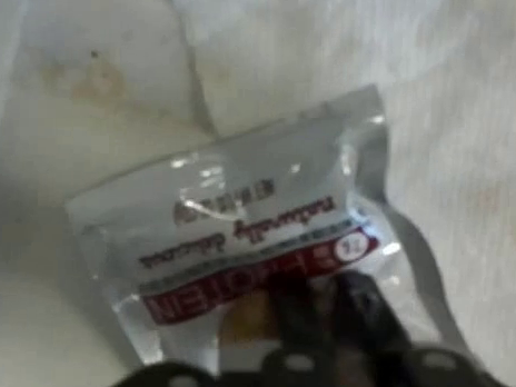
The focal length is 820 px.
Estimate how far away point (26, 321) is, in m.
0.202
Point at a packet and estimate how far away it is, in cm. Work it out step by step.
Location: (258, 208)
Opposite edges: (107, 299), (384, 200)
Apparent size = √((384 − 107)² + (299 − 200)²) = 294 px
True size ≈ 6.2 cm
Depth = focal length × true size / apparent size = 820 × 6.2 / 294 = 17.3 cm
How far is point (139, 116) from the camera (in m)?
0.170
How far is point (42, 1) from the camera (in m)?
0.162
